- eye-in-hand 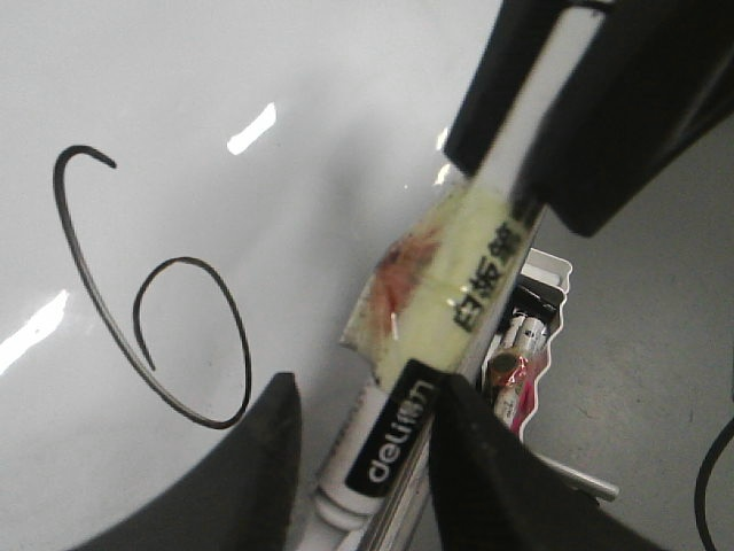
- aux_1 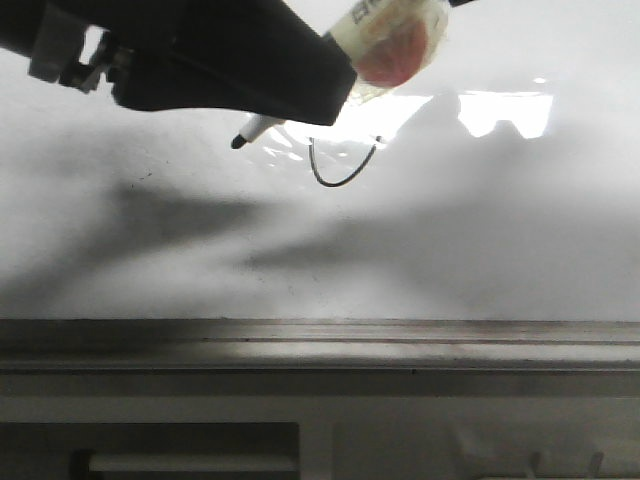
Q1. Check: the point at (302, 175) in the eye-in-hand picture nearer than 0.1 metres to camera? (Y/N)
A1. N

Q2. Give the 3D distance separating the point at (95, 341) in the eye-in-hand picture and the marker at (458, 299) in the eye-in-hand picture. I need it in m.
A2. 0.100 metres

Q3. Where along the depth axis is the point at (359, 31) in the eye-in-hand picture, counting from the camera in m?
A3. 0.238 metres

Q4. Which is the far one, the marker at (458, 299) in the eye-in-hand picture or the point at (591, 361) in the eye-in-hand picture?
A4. the point at (591, 361) in the eye-in-hand picture

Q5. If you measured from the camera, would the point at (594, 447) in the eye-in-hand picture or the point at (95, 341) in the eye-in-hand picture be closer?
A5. the point at (95, 341) in the eye-in-hand picture

